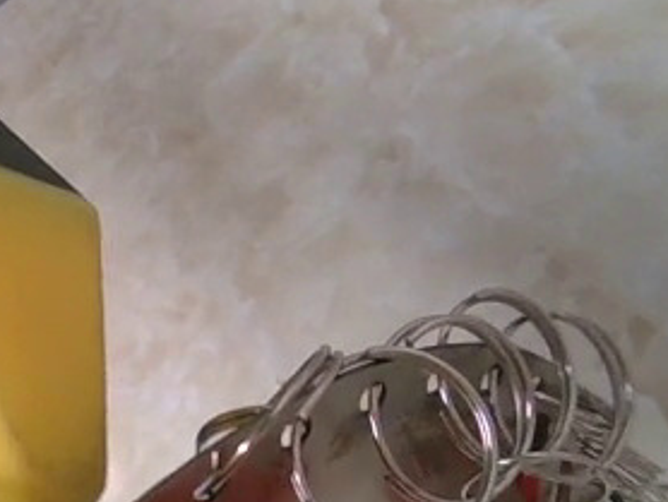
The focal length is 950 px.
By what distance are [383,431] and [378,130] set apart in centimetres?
29.2

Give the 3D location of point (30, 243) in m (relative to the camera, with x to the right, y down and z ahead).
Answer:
(-0.031, -0.001, 0.093)

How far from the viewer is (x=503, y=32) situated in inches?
16.41

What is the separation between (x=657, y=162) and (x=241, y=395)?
0.165m

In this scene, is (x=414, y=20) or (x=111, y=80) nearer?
(x=414, y=20)

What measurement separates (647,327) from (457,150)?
0.111 meters

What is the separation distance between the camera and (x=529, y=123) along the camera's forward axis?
379 millimetres

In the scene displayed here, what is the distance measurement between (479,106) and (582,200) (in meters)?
0.069

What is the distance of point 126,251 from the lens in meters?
0.432

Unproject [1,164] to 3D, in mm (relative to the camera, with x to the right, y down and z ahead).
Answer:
(-34, -9, 94)

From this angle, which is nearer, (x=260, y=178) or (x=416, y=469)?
(x=416, y=469)

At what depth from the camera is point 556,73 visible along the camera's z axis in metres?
0.391

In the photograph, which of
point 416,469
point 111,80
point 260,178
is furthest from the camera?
point 111,80

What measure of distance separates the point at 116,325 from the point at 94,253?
310mm

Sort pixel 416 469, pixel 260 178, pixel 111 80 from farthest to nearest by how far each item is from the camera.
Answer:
1. pixel 111 80
2. pixel 260 178
3. pixel 416 469

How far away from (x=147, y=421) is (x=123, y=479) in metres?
0.025

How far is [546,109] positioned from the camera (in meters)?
0.380

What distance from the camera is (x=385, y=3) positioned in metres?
0.464

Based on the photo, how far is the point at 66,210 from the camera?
0.330 feet

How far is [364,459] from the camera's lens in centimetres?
12.6

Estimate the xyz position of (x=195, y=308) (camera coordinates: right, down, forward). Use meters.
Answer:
(-0.058, 0.024, 0.390)

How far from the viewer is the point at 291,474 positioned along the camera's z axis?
0.388ft

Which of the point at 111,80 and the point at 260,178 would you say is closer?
the point at 260,178
